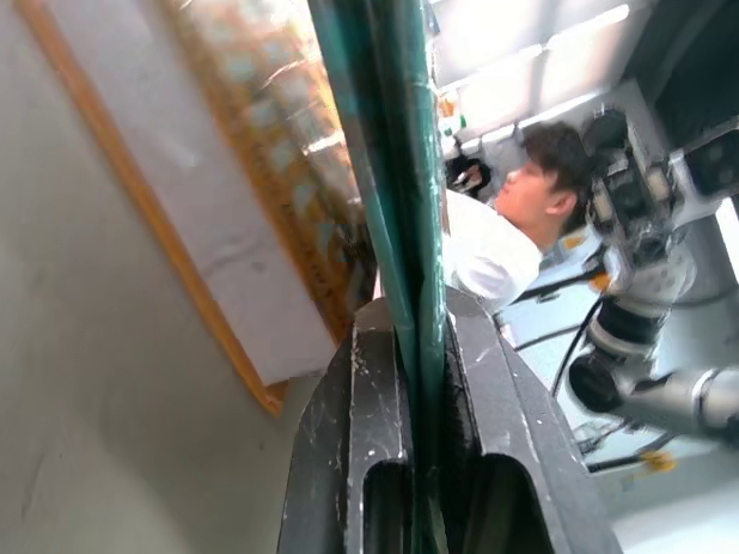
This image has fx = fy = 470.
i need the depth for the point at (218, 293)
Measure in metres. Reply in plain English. The distance from the camera to the point at (218, 293) is 0.123 m.
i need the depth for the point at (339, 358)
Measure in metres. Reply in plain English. The distance from the camera to the point at (339, 358) is 0.071 m.
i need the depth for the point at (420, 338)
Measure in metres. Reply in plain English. The distance from the camera to the point at (420, 338) is 0.069 m.
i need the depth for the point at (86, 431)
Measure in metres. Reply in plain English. The distance from the camera to the point at (86, 431) is 0.086 m.
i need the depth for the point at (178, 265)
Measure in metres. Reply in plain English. The distance from the camera to the point at (178, 265) is 0.116 m.
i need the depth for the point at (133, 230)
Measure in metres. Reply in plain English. The distance from the camera to the point at (133, 230) is 0.109 m.
